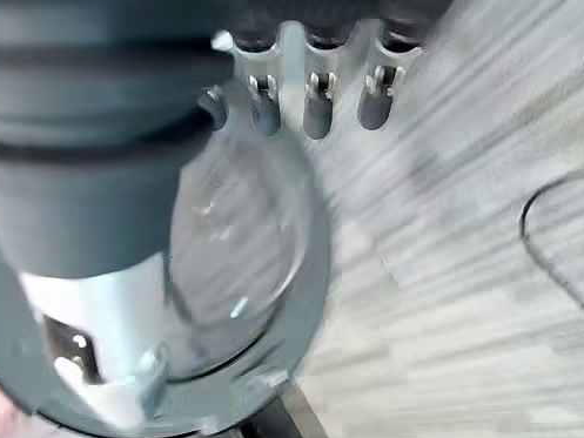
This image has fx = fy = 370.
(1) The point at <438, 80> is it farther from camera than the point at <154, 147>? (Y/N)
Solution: Y
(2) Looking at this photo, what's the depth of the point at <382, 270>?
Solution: About 806 mm.
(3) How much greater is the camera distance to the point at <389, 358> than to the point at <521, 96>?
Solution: Something like 329 mm.
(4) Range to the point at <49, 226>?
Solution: I'd say 76 mm.
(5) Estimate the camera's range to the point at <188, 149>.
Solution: It's roughly 94 mm from the lens.
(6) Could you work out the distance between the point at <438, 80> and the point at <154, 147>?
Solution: Somewhere around 625 mm.
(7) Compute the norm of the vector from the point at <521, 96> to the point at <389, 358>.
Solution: I get 610 mm.
